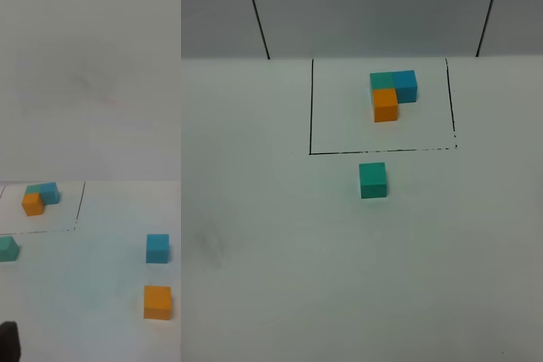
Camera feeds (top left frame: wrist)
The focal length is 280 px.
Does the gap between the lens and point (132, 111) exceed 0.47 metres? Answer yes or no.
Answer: no
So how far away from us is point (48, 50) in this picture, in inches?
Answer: 12.6 inches
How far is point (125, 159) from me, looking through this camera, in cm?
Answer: 25.4 centimetres
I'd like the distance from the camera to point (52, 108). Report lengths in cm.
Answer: 28.5 centimetres
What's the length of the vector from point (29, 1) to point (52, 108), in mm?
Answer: 156 millimetres
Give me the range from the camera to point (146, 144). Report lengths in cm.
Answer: 25.9 centimetres
